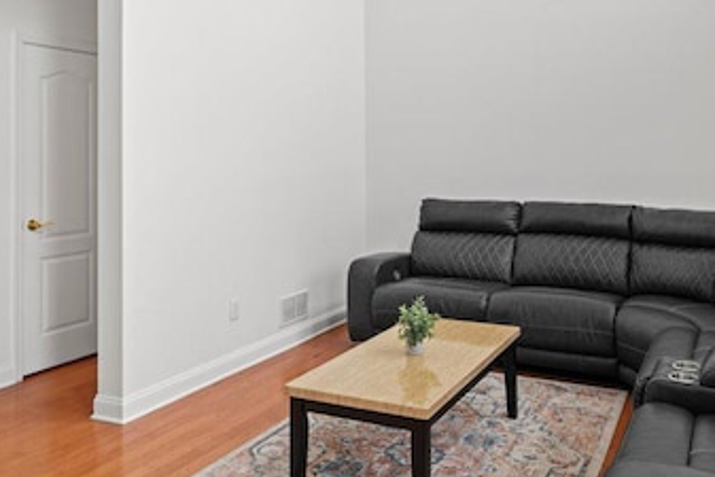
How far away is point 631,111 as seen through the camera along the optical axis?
188 inches

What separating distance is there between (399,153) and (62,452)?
3454mm

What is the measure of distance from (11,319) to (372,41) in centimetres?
338

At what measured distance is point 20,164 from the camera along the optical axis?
14.2 feet

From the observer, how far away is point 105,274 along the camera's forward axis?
3.60 metres

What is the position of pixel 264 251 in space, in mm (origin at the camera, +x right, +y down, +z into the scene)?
(-601, 88, 4617)

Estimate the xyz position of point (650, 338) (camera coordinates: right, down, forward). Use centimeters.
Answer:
(155, 53, 355)

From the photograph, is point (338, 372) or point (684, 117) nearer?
point (338, 372)

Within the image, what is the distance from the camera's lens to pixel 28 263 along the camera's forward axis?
4405 mm

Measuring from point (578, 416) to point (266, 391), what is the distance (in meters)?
1.71

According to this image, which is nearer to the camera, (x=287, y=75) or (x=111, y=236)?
(x=111, y=236)

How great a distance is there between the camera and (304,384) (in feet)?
8.47

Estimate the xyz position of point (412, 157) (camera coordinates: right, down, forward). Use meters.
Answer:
(0.46, -0.65, 5.64)

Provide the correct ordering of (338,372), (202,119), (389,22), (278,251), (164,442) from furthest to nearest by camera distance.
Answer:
1. (389,22)
2. (278,251)
3. (202,119)
4. (164,442)
5. (338,372)

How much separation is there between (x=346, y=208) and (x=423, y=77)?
122 centimetres

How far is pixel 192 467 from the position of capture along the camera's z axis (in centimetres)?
295

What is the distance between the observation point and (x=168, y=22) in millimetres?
3744

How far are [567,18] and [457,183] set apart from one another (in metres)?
1.46

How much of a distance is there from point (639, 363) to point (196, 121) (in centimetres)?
277

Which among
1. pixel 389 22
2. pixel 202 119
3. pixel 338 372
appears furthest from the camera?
pixel 389 22

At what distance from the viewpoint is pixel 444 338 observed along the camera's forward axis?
3334 millimetres

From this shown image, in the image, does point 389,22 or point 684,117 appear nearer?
point 684,117

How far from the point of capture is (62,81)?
181 inches
